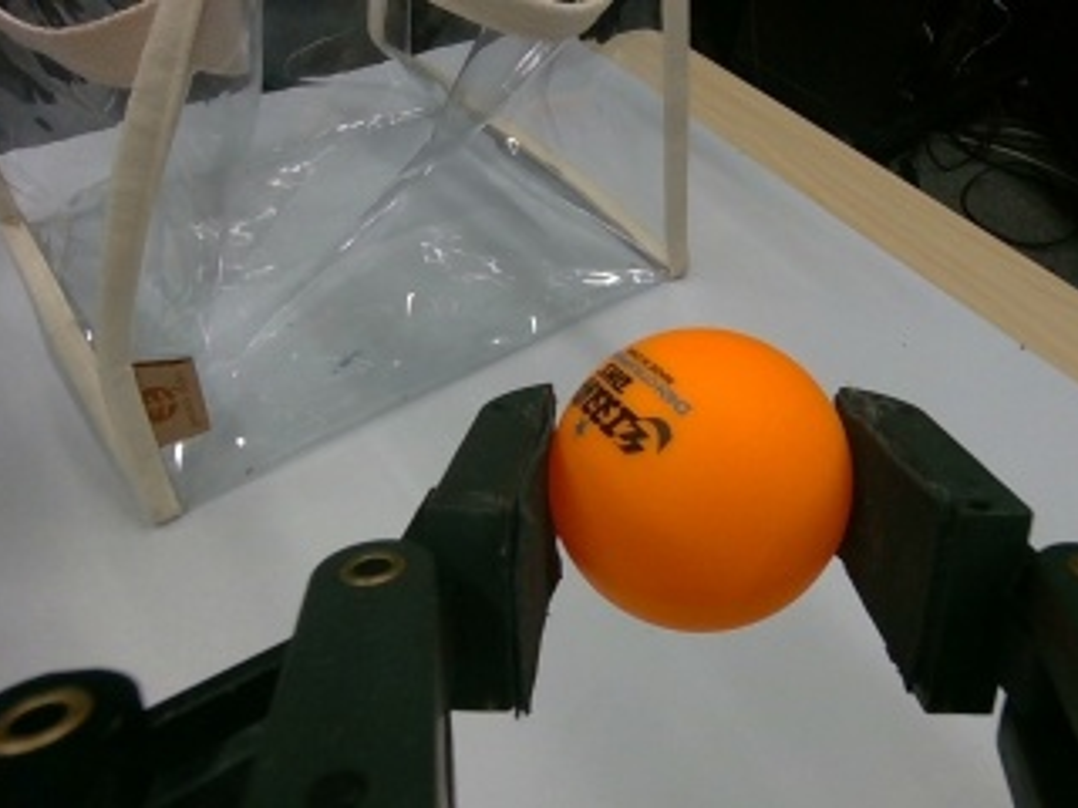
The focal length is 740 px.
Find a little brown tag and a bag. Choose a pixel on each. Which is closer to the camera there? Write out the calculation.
Little brown tag: at (166, 378), depth ~ 24.1 cm
Bag: at (321, 200), depth ~ 38.2 cm
Depths: 24.1 < 38.2
Closer: little brown tag
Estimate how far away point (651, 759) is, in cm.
22.1
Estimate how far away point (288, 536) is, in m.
0.26
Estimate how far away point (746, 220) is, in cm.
40.1
